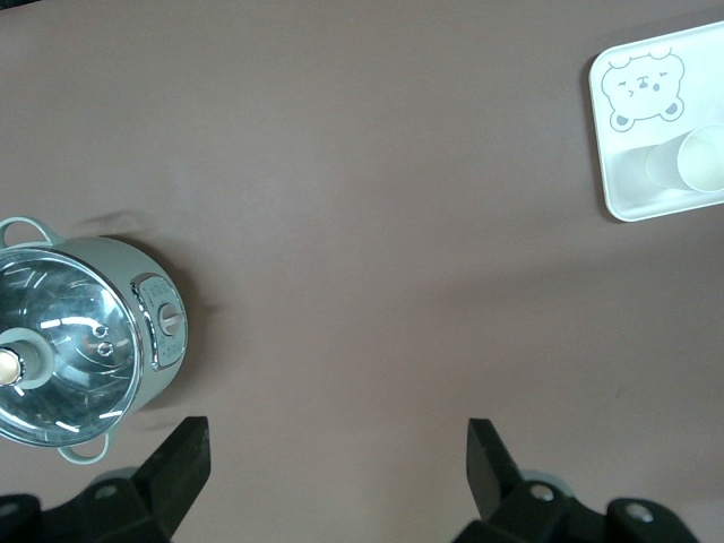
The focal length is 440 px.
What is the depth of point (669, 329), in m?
0.604
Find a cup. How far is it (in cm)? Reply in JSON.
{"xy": [687, 163], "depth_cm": 49.2}
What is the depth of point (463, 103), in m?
0.572
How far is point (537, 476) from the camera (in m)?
0.645
